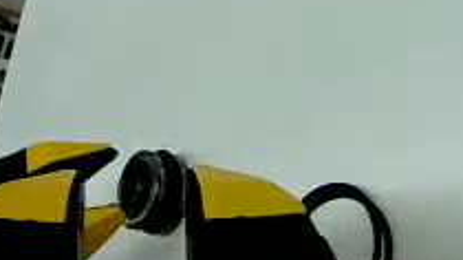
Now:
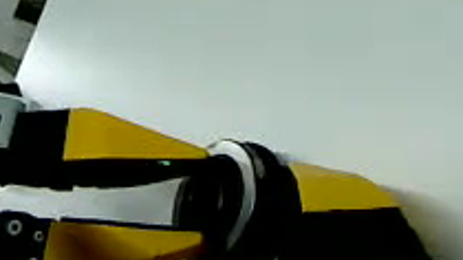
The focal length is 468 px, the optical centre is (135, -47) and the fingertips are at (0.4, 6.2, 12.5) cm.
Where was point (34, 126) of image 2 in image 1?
[6, 165]
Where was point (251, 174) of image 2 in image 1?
[159, 170]
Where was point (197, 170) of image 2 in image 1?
[129, 168]
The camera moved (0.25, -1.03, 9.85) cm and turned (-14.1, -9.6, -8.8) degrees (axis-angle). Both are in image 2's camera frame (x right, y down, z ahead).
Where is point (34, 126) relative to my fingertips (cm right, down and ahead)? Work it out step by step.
Match in image 1: (6, 165)
Lens distortion: too large to triangulate
Estimated depth ≈ 15.4 cm
Right of the camera ≈ -3.6 cm
Down from the camera ≈ 6.1 cm
Offset = (right, down, depth) − fingertips = (-3.6, 6.1, 15.4) − (0.4, 6.2, 12.5) = (-4.0, -0.1, 2.9) cm
Is that point where the fingertips would close? no
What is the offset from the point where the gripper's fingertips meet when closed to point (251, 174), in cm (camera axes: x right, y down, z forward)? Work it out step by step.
Match in image 1: (159, 170)
Lens distortion: noticeable, but triangulation still works here
Without the rotation = (159, 170) rotated by (14.1, 9.6, 8.8) degrees = (211, 51)
Parallax in y = 51 − 174 = -123 px
Pixels from centre = 51 − (-47) = 98 px
Depth = (focal length × move down − pixels from centre × move ahead) / parallax = (468 × (-1.03) − 98 × 9.85) / (-123) = (-482.04 − 965.3) / (-123) = -1447.34 / (-123) = 11.8 cm
Right of the camera ≈ 3.2 cm
Down from the camera ≈ 6.2 cm
Offset = (right, down, depth) − fingertips = (3.2, 6.2, 11.8) − (0.4, 6.2, 12.5) = (2.8, 0.0, -0.7) cm
Is that point where the fingertips would close? maybe
